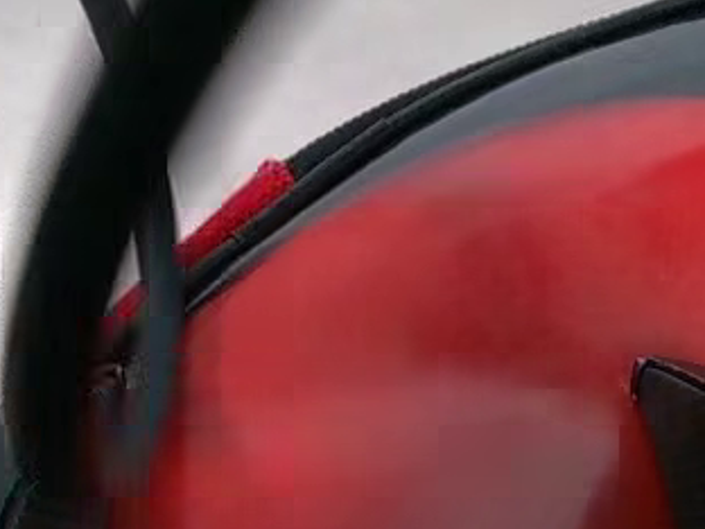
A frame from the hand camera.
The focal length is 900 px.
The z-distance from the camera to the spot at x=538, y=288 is 4.4 in.
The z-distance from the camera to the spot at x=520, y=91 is 4.9 in.
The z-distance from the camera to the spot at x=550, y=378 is 4.2 in.
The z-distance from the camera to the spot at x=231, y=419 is 3.8 in.
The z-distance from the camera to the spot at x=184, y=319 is 3.9 in.
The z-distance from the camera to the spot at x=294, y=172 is 4.6 in.
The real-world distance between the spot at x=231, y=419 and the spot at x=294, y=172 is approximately 1.4 in.
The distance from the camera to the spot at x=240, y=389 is 3.9 in.
